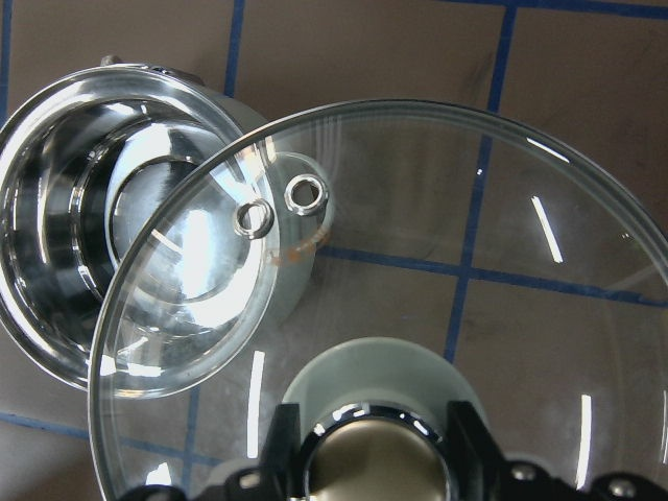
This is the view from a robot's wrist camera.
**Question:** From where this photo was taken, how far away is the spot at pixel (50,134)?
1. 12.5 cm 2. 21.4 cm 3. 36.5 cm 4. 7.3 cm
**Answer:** 3.

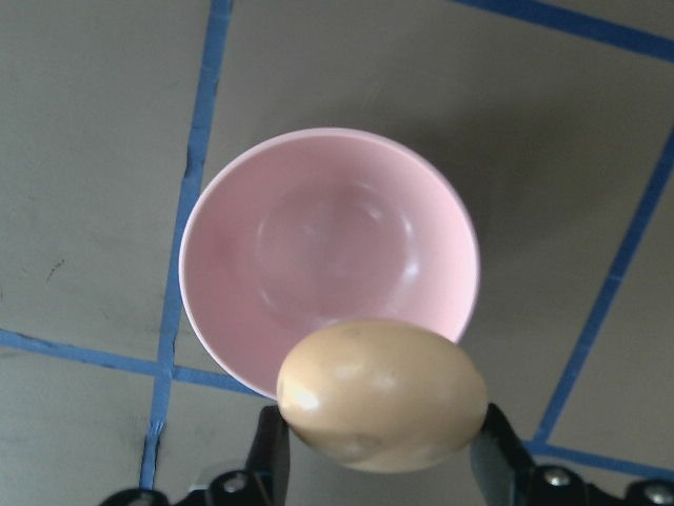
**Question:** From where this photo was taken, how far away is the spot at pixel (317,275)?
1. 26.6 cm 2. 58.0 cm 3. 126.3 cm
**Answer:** 1.

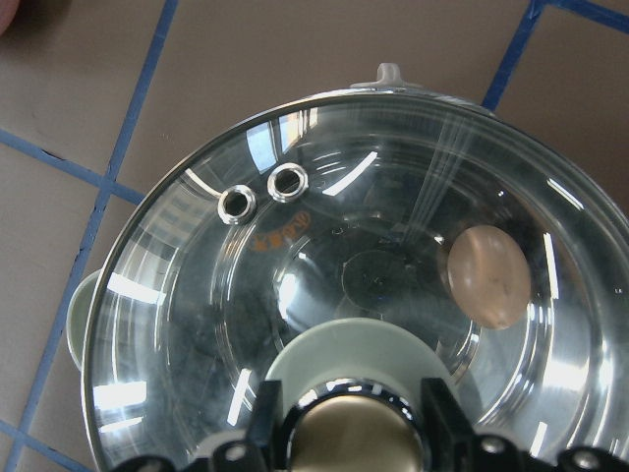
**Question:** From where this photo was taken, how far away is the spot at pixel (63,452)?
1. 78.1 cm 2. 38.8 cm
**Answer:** 2.

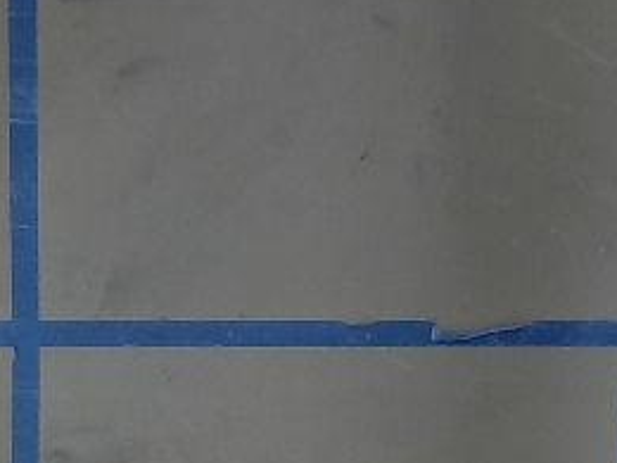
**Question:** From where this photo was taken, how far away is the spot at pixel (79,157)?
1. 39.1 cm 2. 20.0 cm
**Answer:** 1.

